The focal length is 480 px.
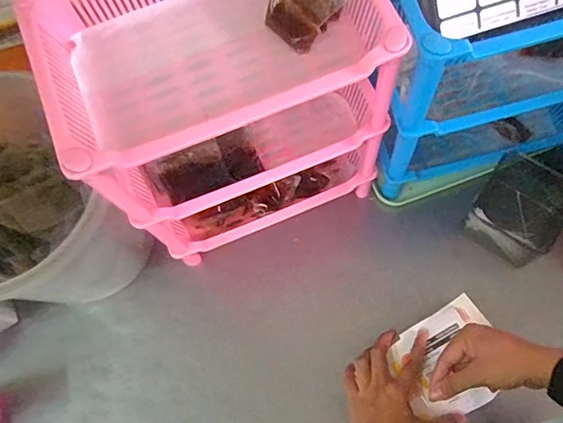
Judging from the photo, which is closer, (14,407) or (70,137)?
(70,137)

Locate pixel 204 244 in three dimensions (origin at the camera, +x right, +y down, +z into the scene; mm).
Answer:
(-103, 46, 656)

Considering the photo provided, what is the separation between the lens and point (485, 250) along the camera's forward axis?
2.213ft

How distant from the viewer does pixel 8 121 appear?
665mm

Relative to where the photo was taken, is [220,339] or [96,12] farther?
[220,339]

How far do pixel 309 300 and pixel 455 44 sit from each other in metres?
0.409

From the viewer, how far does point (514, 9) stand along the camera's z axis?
441 mm

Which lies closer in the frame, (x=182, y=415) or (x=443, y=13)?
(x=443, y=13)

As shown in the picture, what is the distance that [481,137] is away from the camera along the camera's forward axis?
70.2 centimetres

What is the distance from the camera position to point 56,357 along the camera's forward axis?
680 mm

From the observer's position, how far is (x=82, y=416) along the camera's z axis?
653 millimetres

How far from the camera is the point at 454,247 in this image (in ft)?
2.244

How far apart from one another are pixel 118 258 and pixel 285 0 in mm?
358

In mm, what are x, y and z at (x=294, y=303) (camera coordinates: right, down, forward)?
(20, 135, 685)

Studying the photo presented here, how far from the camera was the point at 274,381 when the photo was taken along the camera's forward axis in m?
0.651

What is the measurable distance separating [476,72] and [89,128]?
0.459 metres

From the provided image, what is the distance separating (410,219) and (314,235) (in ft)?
0.475

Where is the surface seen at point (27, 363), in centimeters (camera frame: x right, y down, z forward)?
(-35.0, 21.3, 68.0)

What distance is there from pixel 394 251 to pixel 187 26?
414mm

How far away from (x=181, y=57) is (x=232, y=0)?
77 mm

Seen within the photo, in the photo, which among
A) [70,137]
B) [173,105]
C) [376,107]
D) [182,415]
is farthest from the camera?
[182,415]

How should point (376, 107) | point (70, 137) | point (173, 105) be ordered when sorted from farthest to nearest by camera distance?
point (376, 107)
point (173, 105)
point (70, 137)

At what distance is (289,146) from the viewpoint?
60.0cm
